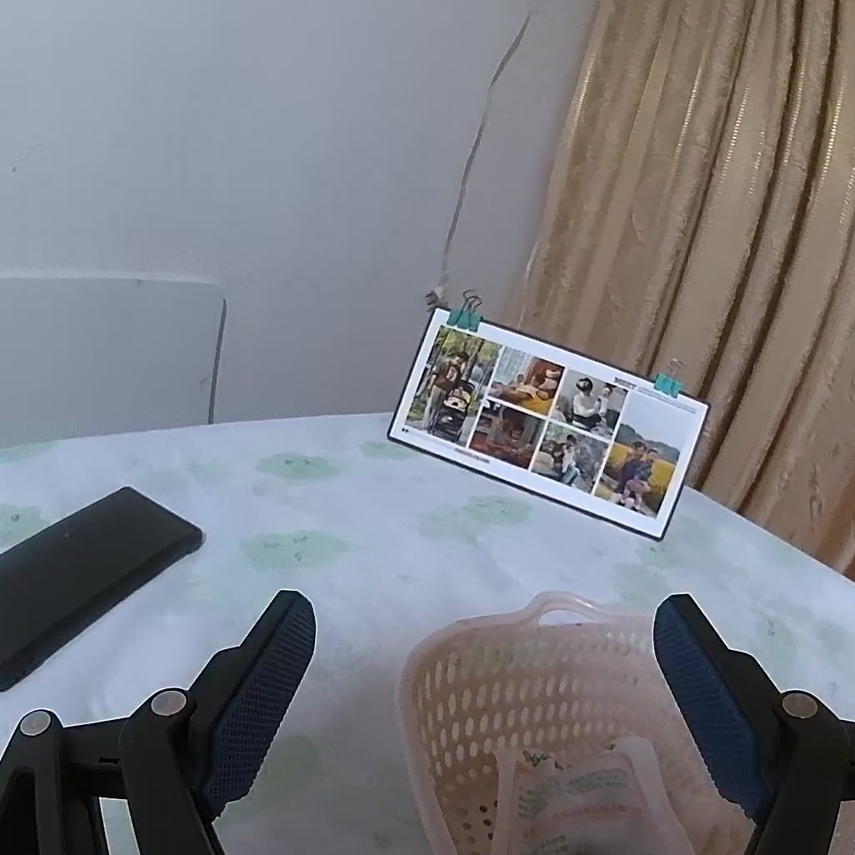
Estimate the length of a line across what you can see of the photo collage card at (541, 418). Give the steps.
Physical span ~ 29.1 cm
Edges: (412, 370), (685, 472)
Span in pixels = sqrt((685 - 412)**2 + (472 - 370)**2) = 291 px
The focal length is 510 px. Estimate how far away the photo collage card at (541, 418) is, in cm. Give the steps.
Depth = focal length * physical span / span in pixels = 510 * 29.1 / 291 = 51.0 cm
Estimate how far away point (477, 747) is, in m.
0.187
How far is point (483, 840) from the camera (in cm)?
15.5
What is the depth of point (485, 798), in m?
0.174
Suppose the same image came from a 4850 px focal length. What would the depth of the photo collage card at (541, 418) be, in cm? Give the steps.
Depth = focal length * physical span / span in pixels = 4850 * 29.1 / 291 = 485.0 cm
